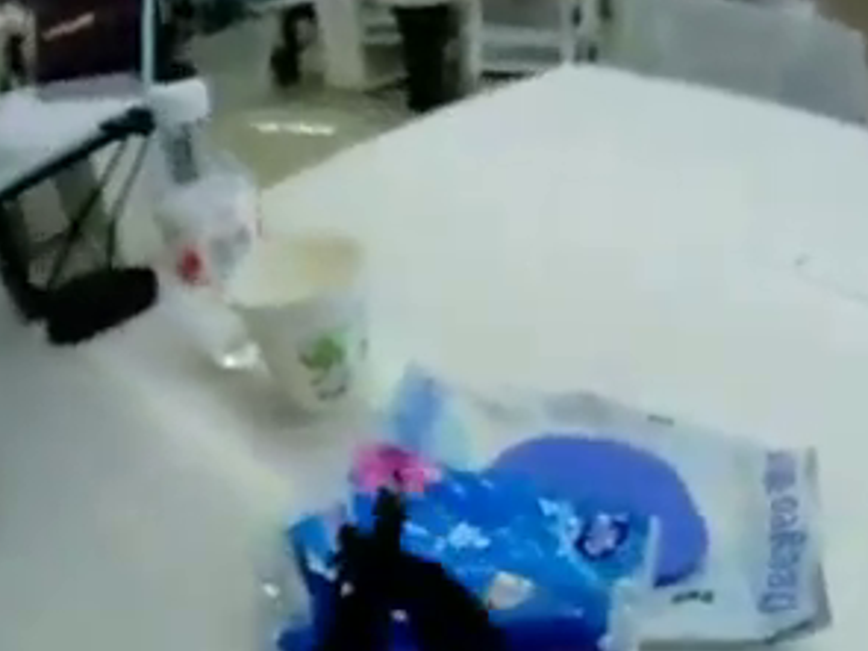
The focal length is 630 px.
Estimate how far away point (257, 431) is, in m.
0.334
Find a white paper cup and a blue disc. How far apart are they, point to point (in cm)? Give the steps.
White paper cup: at (292, 290), depth ≈ 30.0 cm
Blue disc: at (587, 466), depth ≈ 27.4 cm
Gap across the image ≈ 16.1 cm
Depth gap = 30.0 − 27.4 = 2.6 cm
Distance = √(gap across the image² + depth gap²) = √(16.1² + 2.6²) = 16.3 cm
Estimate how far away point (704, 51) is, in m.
0.899
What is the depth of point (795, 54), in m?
0.802
